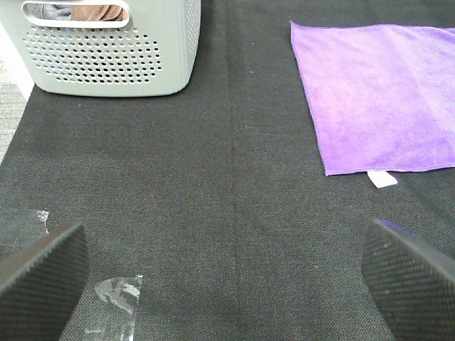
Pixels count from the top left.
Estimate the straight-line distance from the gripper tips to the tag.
Around 336 mm.

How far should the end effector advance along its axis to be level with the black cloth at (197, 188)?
Around 252 mm.

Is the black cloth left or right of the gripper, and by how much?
Left 28 mm.

